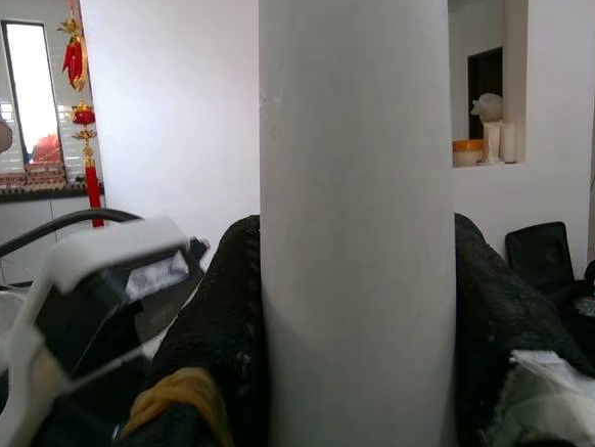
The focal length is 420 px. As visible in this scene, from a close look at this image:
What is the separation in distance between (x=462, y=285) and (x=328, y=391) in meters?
0.027

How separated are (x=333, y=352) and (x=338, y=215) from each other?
0.78 inches

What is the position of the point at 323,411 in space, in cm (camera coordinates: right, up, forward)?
(0.4, -2.7, 6.1)

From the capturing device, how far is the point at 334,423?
61 mm

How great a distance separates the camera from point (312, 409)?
0.201 ft

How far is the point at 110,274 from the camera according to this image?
116 millimetres

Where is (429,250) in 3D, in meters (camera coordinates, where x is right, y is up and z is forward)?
(0.019, -0.004, 0.059)

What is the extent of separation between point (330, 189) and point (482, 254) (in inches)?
1.19

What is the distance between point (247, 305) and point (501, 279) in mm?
39

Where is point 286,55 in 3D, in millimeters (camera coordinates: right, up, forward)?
(-2, 25, 61)

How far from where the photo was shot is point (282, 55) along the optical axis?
6.1 cm

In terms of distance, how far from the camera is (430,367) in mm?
61

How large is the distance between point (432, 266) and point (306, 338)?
21mm

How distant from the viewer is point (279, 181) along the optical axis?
0.062 meters

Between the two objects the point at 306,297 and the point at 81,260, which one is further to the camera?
the point at 81,260

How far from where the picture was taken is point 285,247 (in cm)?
6.2

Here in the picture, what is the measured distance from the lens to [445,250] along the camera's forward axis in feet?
0.201

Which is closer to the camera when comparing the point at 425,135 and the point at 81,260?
the point at 425,135

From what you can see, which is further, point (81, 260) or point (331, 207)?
point (81, 260)

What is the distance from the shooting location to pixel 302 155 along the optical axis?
60 mm
